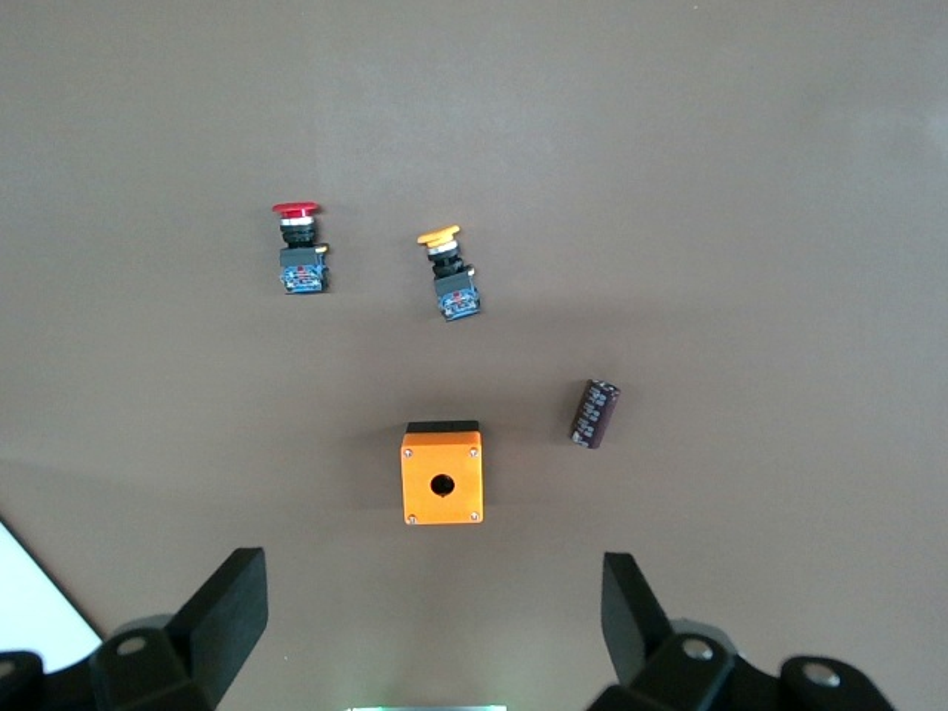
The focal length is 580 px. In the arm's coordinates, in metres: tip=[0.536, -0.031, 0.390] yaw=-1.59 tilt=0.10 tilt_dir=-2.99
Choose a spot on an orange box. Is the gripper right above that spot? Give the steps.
Orange box: pixel (442, 480)
Spot straight below the gripper: (455, 332)
Offset right in the image ~ -0.013 m
Offset up in the image ~ -0.137 m
Image right, in the arm's axes = (cos(yaw), sin(yaw)) = (cos(-1.59), sin(-1.59)) = (-0.019, -1.000)
Image up, in the arm's axes = (-sin(yaw), cos(yaw)) = (1.000, -0.019)
Move = offset right * image right + offset up * image up = -0.013 * (-0.019, -1.000) + (-0.137) * (1.000, -0.019) = (-0.137, 0.016) m
Target = tip + move = (0.536, -0.031) + (-0.137, 0.016) = (0.399, -0.015) m
Distance to move = sqrt((-0.137)**2 + 0.016**2) = 0.138 m
Lined up (within 0.02 m)? 0.138 >= 0.02, so no
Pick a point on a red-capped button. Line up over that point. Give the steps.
Red-capped button: pixel (288, 211)
Spot straight below the gripper: (455, 332)
Offset right in the image ~ -0.141 m
Offset up in the image ~ 0.112 m
Image right, in the arm's axes = (cos(yaw), sin(yaw)) = (cos(-1.59), sin(-1.59)) = (-0.019, -1.000)
Image up, in the arm's axes = (-sin(yaw), cos(yaw)) = (1.000, -0.019)
Move = offset right * image right + offset up * image up = -0.141 * (-0.019, -1.000) + 0.112 * (1.000, -0.019) = (0.115, 0.139) m
Target = tip + move = (0.536, -0.031) + (0.115, 0.139) = (0.651, 0.108) m
Distance to move = sqrt(0.115**2 + 0.139**2) = 0.180 m
Lined up already (within 0.02 m)? 0.180 >= 0.02, so no
